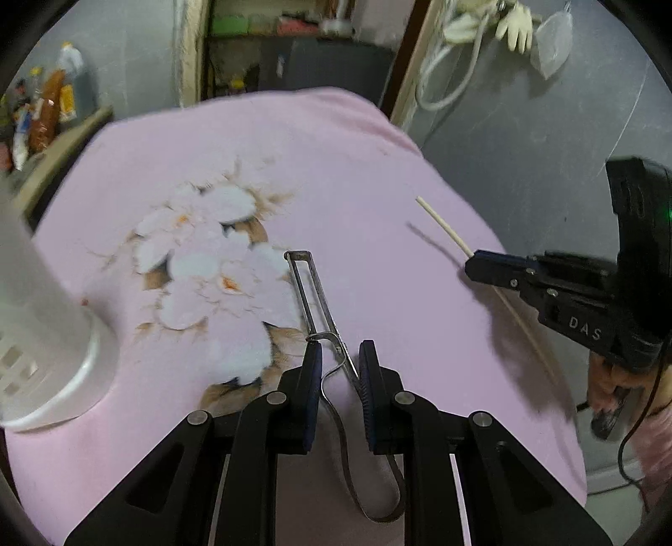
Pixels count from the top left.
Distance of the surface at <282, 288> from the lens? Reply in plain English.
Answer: 15.0 cm or so.
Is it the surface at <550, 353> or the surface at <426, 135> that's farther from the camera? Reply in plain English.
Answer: the surface at <426, 135>
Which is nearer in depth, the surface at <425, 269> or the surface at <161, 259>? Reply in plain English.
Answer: Looks like the surface at <161, 259>.
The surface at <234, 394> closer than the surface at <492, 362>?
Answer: yes
